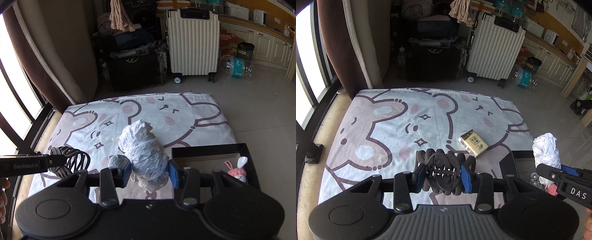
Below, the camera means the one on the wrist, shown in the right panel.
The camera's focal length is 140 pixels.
What's the z-distance of the dark cabinet near 432,61 from the camera? Answer in millimetres.
Answer: 761
Need depth of the cream ribbed suitcase near 495,55 from the camera. Answer in millimetres.
Answer: 795
Has the cartoon blanket near 384,129 got more than 300 millimeters of space between it and the camera? Yes or no?
Answer: Yes.
